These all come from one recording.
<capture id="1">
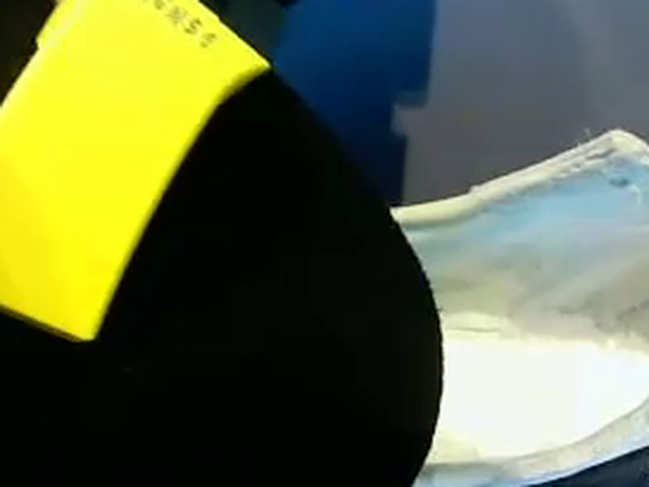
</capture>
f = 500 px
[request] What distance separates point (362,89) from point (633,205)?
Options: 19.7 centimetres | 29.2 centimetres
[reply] 19.7 centimetres
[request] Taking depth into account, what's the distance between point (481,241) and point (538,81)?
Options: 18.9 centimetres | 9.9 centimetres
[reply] 18.9 centimetres
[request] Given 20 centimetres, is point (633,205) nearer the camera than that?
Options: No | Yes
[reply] Yes
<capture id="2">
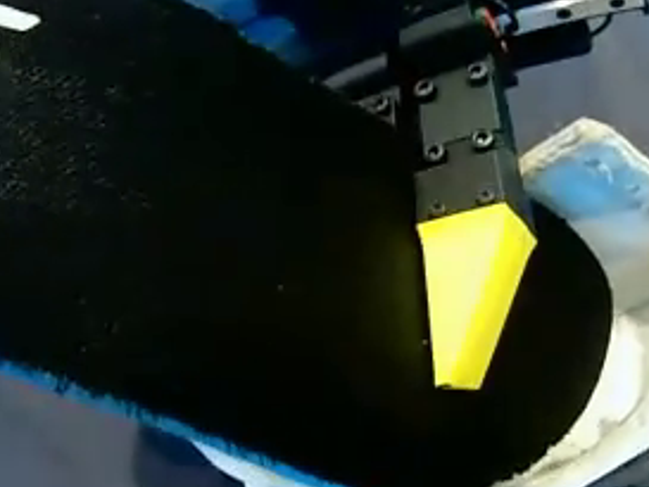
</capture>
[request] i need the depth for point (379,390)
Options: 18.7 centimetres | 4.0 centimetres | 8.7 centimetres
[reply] 8.7 centimetres
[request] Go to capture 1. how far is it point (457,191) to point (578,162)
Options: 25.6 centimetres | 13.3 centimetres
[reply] 13.3 centimetres
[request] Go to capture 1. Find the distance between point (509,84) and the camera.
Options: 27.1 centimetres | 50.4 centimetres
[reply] 27.1 centimetres
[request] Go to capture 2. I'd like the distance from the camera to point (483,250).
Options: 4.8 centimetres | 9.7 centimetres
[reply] 9.7 centimetres
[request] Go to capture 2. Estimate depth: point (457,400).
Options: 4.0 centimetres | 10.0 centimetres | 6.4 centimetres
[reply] 10.0 centimetres
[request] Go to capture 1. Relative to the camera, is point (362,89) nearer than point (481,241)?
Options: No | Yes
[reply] No
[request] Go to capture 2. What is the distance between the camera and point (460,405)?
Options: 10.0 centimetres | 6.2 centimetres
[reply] 10.0 centimetres
